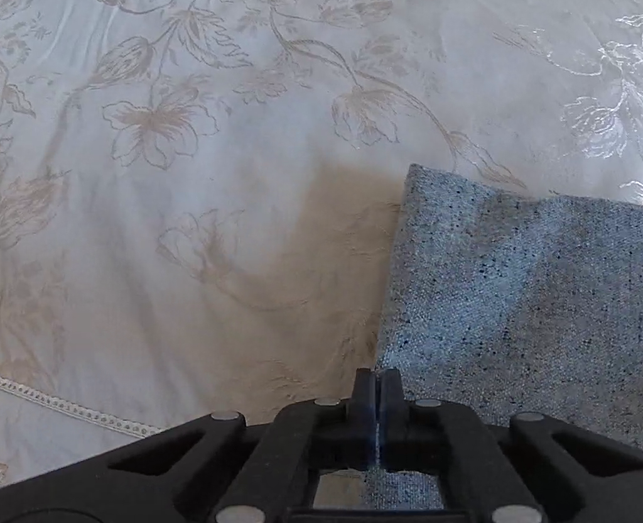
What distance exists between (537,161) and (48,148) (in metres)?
0.303

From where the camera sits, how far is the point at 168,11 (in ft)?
1.017

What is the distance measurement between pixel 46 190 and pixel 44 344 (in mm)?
94

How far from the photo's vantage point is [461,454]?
78 mm

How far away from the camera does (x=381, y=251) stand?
0.225 metres

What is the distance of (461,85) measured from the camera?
0.906 feet

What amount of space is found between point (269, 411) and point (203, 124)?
165 mm

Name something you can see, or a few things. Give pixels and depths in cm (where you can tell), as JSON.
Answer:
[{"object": "grey-blue speckled pants", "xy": [584, 301]}, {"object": "cream floral bedspread", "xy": [220, 112], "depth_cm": 26.4}]

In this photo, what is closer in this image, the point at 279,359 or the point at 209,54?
the point at 279,359

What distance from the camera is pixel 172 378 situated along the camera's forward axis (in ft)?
0.653

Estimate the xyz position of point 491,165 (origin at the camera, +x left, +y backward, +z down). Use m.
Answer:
(-0.097, -0.250, -0.056)

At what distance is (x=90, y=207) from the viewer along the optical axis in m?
0.235

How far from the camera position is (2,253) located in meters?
0.225

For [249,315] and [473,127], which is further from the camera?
[473,127]

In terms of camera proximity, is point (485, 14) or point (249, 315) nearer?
point (249, 315)

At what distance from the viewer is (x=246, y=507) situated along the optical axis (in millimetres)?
63

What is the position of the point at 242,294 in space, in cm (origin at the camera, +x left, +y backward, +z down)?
(3.7, -21.6, 1.5)

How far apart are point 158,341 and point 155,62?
19.3 cm
